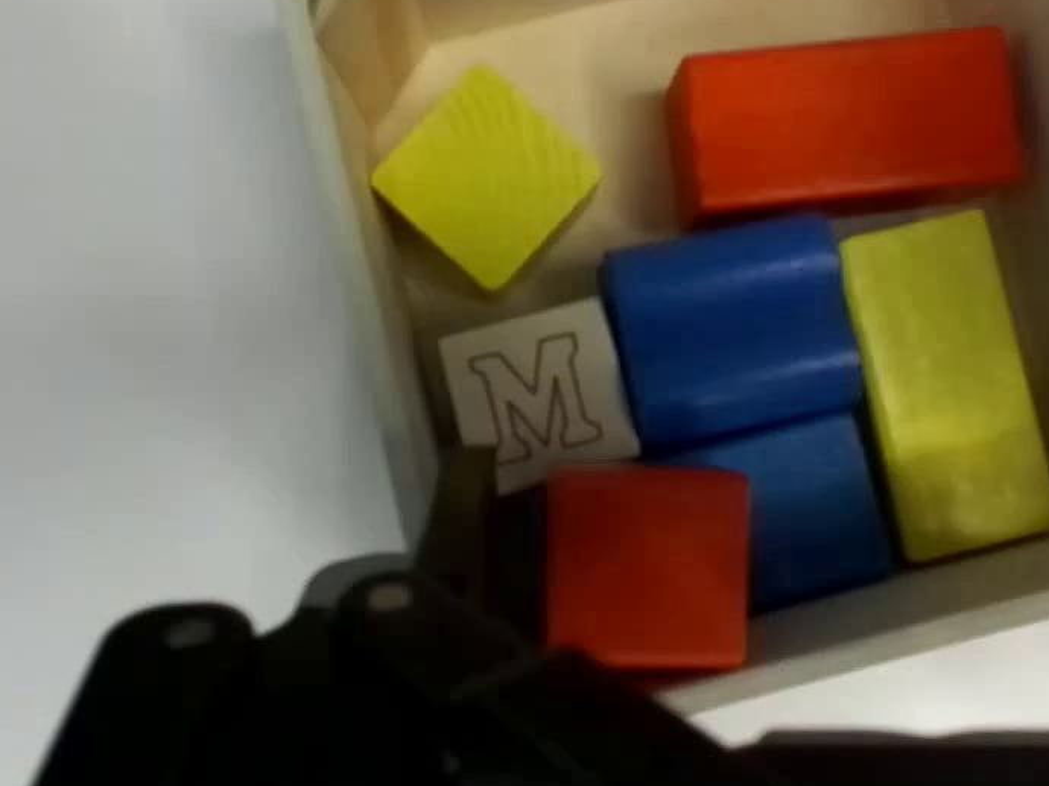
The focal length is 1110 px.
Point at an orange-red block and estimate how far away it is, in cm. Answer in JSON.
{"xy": [648, 566], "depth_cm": 16.6}
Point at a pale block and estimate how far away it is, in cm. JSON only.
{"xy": [537, 394], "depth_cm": 19.7}
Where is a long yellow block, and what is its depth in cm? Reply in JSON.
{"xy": [950, 386], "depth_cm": 20.1}
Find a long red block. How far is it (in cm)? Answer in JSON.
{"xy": [846, 119], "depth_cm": 20.1}
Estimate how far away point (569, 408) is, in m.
0.197
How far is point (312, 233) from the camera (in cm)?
22.8
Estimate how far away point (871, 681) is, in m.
0.228
